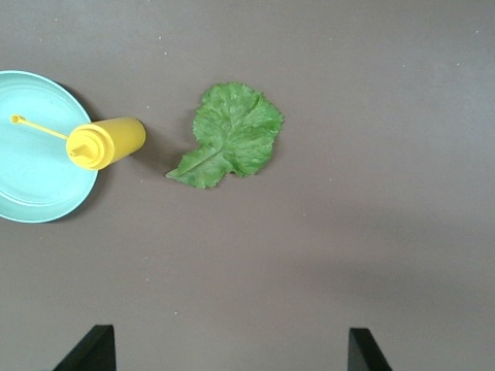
1. Quick one: in the image, is the yellow squeeze bottle right of the green lettuce leaf or left of it?
left
2. do the fingertips overshoot the green lettuce leaf when the gripper goes 60 centimetres forward?
Yes.
